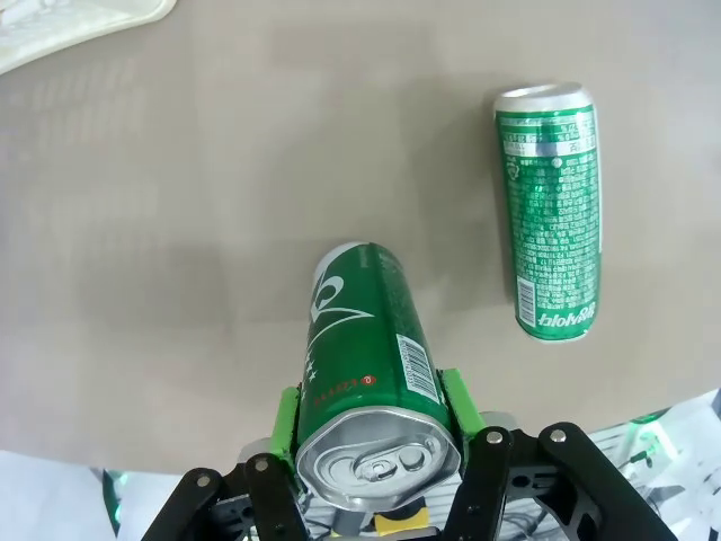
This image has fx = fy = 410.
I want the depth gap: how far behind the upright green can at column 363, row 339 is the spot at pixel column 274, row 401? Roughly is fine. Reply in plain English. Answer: The spot at pixel column 274, row 401 is 12 centimeters farther back.
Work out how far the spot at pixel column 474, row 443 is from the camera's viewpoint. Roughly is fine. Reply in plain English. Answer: Roughly 10 centimeters.
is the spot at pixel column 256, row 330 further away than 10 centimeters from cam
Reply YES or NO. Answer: YES
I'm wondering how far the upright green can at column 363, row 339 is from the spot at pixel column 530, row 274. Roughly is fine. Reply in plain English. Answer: The distance is about 12 centimeters.
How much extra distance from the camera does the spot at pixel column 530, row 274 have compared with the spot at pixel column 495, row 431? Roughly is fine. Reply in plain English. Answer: Roughly 10 centimeters farther from the camera.
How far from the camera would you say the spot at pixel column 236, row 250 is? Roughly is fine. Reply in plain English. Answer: Estimated at 21 centimeters.
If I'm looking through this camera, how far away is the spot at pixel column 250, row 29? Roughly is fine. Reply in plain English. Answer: 17 centimeters, roughly.
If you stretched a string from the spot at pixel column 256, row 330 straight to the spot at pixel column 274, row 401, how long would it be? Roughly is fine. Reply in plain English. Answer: That's roughly 6 centimeters.
